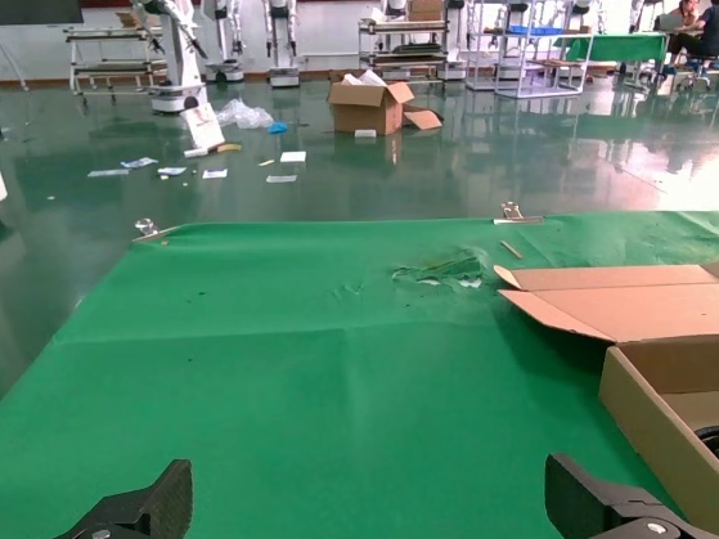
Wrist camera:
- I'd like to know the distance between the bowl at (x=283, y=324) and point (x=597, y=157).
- No bowl in this image
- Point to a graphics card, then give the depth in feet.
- No graphics card in this image
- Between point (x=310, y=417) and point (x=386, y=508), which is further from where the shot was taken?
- Point (x=310, y=417)
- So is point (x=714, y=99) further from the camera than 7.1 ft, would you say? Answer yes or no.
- Yes
